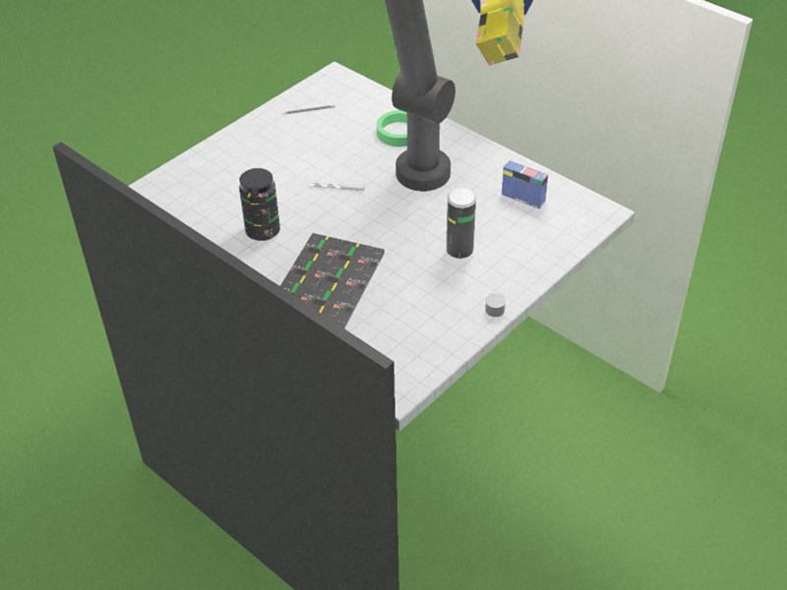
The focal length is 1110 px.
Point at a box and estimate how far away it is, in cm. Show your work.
Position in the image: (524, 184)
Endpoints: (503, 176), (546, 192)
Span in pixels = √((546 - 503)² + (192 - 176)²) = 46 px
True span ≈ 9.3 cm
Distance from the camera = focal length · true span / span in pixels = 1110 · 9.3 / 46 = 224.4 cm
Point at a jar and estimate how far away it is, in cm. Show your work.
Position in the image: (259, 204)
Endpoints: (255, 168), (263, 240)
Span in pixels = √((263 - 255)² + (240 - 168)²) = 72 px
True span ≈ 13.9 cm
Distance from the camera = focal length · true span / span in pixels = 1110 · 13.9 / 72 = 214.3 cm
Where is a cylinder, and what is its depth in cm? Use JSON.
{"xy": [495, 305], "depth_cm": 196.9}
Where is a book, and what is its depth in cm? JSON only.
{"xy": [332, 275], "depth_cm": 204.9}
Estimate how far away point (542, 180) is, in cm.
214.2
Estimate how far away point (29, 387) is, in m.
2.949
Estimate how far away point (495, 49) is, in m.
2.262
